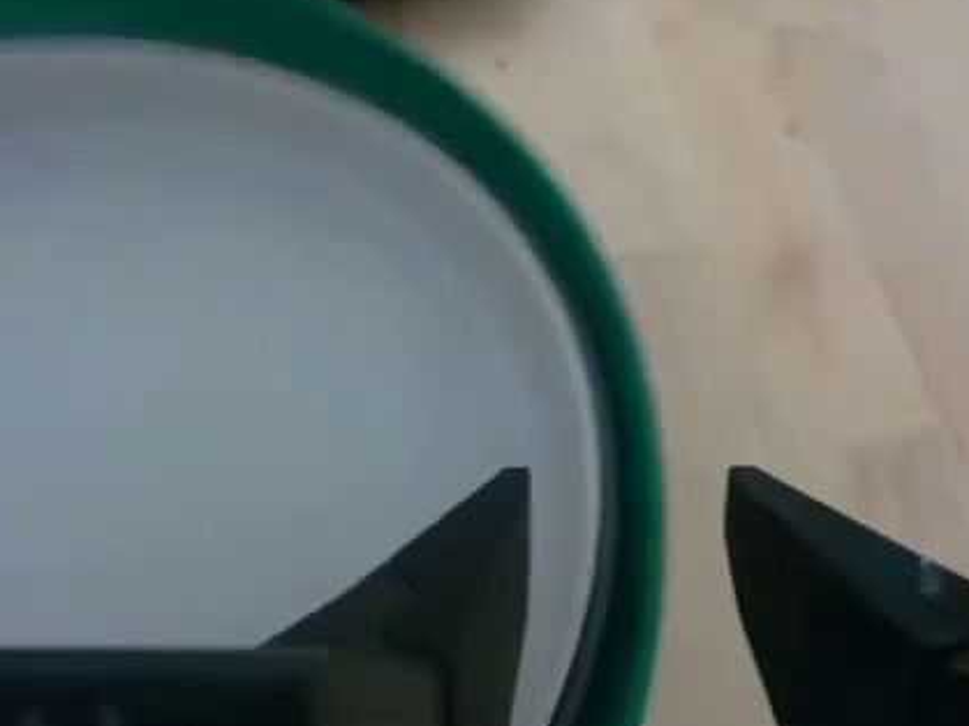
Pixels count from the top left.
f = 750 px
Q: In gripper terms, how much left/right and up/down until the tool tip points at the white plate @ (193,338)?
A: Left by 8.3cm, then up by 0.9cm
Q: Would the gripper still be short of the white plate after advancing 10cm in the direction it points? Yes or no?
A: No
